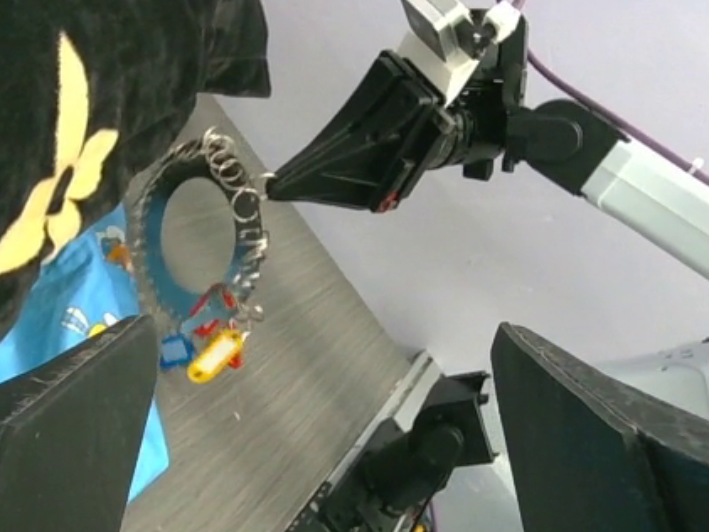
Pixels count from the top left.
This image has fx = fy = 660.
TCP lateral offset to the blue cloth located at [83, 293]:
Left: 0.17 m.
forward reach from the jaw tips to the blue cloth located at [83, 293]:
0.19 m.
